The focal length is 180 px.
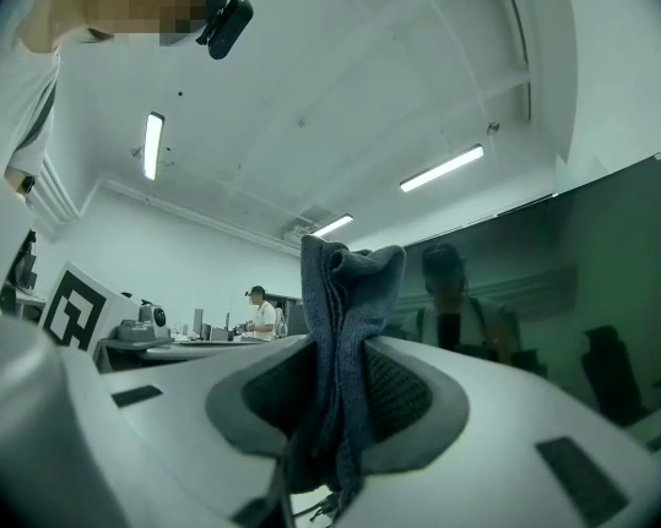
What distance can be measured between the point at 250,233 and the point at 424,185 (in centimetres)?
352.0

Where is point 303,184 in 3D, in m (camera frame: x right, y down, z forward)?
(-0.519, -1.497, 3.285)

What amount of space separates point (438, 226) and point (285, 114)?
2.778 meters

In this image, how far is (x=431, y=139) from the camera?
2.271 metres

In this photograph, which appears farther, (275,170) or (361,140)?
(275,170)

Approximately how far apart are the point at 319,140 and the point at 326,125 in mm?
273

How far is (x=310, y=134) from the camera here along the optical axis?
89.98 inches

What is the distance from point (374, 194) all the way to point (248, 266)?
10.206 feet

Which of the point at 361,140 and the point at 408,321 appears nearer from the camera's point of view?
the point at 408,321

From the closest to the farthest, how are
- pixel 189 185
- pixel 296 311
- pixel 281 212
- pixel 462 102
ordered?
1. pixel 296 311
2. pixel 462 102
3. pixel 189 185
4. pixel 281 212

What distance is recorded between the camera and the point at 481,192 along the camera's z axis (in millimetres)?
2169

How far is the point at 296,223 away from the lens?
4431mm

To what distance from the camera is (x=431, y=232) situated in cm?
271.0

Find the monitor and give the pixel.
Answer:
[584, 293]

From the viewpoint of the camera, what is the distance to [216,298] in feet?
10.500

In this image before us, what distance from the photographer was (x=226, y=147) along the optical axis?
2.317m

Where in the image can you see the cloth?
(341,353)

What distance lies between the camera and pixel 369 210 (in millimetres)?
3761

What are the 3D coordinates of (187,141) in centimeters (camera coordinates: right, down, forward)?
(-221.5, -180.6, 206.5)
